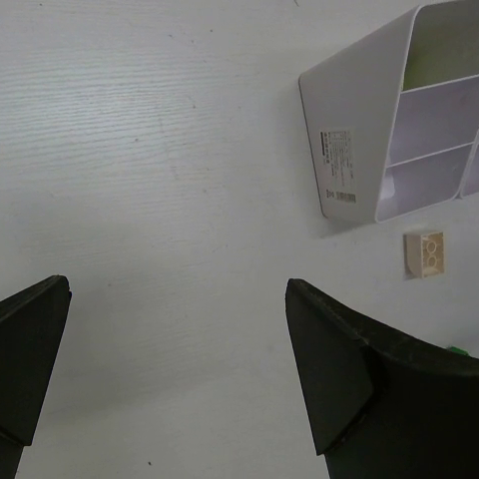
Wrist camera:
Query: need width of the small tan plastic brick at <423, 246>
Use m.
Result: My estimate is 0.039 m.
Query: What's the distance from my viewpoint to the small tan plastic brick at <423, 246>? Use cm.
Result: 40.8 cm or so.
